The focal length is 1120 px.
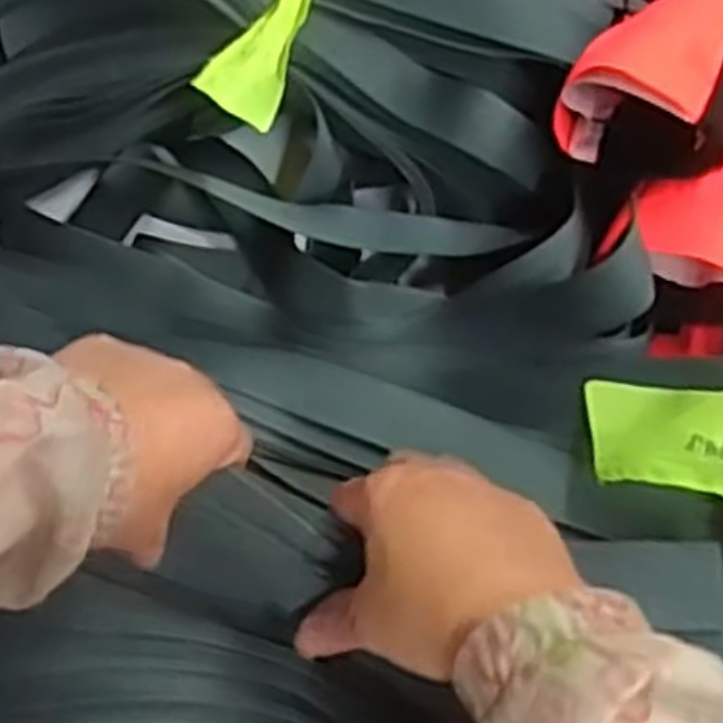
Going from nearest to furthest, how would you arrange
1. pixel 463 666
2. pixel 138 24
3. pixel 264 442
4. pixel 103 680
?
pixel 463 666 → pixel 103 680 → pixel 264 442 → pixel 138 24

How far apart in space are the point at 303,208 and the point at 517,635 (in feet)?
1.124

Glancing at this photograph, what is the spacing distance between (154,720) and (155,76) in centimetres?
36.5

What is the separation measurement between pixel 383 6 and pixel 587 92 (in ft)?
0.473

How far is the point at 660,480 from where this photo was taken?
54.7cm

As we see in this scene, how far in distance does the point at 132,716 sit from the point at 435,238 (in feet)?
1.054

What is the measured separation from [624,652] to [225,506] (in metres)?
0.181

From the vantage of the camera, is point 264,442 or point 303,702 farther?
point 264,442

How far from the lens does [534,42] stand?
2.168 feet

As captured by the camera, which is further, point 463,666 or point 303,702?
point 303,702

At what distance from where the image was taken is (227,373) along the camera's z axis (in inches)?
22.75

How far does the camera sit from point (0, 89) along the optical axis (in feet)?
2.095

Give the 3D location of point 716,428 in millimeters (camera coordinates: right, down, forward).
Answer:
(161, 29, 540)

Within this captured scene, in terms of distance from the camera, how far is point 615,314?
0.573 m

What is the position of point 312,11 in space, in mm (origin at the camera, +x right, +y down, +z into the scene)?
(-29, -209, 653)

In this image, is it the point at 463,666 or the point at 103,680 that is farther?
the point at 103,680

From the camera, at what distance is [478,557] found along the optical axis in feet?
1.312

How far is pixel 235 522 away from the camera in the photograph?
46.8 centimetres

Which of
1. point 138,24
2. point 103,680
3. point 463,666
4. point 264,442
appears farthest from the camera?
point 138,24

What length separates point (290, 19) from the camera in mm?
636

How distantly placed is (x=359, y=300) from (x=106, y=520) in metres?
0.252

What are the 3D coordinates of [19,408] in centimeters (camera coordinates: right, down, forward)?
(-10.8, 1.5, 34.6)

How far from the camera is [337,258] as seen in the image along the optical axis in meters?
0.653
